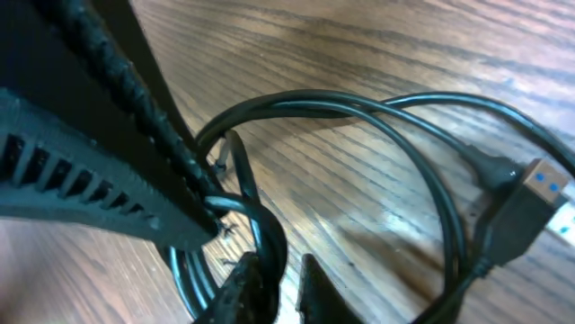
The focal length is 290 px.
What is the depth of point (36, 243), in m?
0.317
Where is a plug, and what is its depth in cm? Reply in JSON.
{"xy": [512, 223], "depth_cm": 10.0}
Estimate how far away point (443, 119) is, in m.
0.134
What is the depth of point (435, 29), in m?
0.140
